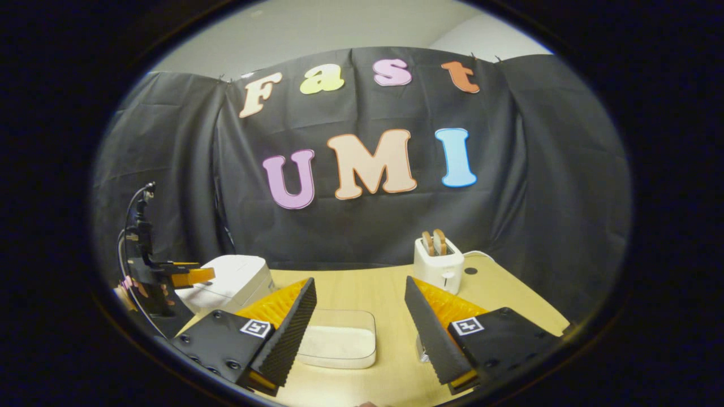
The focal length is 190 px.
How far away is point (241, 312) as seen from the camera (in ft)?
0.249

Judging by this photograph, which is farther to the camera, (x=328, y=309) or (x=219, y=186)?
(x=219, y=186)

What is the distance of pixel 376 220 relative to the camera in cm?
80.8

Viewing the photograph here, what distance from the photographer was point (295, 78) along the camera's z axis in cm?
67.1

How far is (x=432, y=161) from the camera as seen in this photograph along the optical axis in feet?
2.394

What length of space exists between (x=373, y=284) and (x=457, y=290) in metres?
0.301

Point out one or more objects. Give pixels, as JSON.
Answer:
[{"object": "black cable", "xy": [129, 208]}, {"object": "clear rice container", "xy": [339, 339]}]

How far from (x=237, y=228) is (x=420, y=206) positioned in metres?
0.935

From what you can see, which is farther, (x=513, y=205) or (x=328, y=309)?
(x=513, y=205)

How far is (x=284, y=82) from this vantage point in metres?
0.675

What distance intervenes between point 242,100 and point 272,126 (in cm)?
34.8

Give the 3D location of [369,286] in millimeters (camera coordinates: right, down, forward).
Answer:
(29, 319, 598)

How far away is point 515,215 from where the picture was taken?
67.9 cm

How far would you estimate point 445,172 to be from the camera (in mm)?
728

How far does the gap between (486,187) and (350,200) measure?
2.093ft

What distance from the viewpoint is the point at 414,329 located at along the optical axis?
359 millimetres

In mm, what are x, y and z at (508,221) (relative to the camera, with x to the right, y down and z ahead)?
(743, 71, 690)
